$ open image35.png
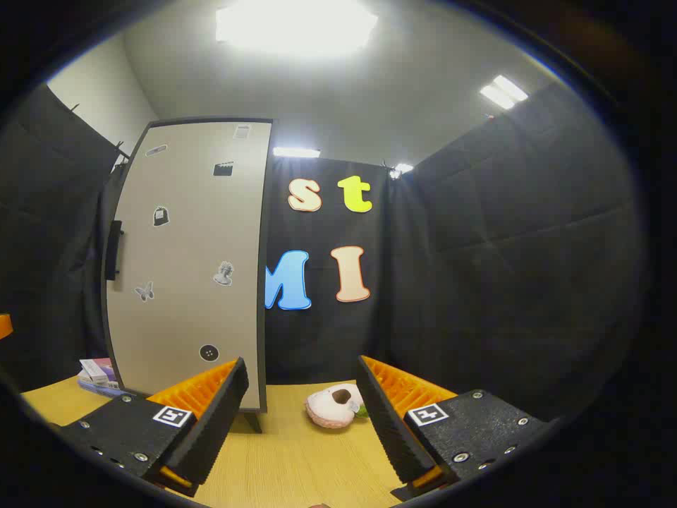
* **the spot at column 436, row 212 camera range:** 86 cm.
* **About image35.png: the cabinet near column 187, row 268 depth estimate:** 38 cm.
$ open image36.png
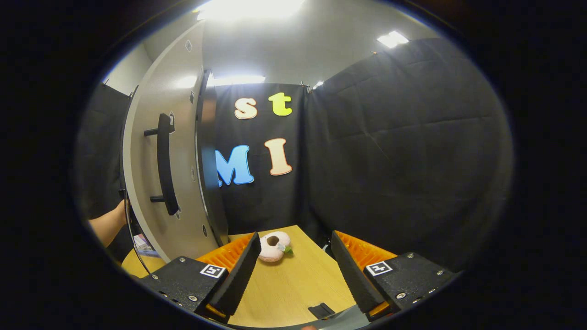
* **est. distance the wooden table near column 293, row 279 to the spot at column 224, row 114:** 127 cm.
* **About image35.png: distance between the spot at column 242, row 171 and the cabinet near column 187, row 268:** 27 cm.
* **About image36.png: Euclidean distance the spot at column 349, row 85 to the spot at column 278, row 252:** 117 cm.
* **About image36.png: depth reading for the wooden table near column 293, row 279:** 40 cm.
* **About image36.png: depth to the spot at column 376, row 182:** 68 cm.
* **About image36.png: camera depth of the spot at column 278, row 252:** 52 cm.
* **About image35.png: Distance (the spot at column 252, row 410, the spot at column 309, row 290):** 80 cm.
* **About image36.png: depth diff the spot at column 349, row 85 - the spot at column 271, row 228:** -22 cm.
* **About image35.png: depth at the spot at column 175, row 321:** 35 cm.
